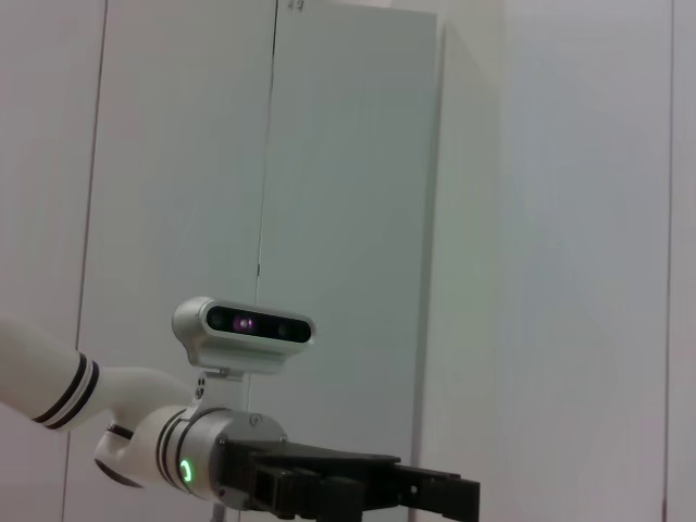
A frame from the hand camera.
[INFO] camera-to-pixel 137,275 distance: 1.33 m
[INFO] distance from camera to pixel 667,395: 0.63 m
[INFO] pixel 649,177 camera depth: 0.66 m
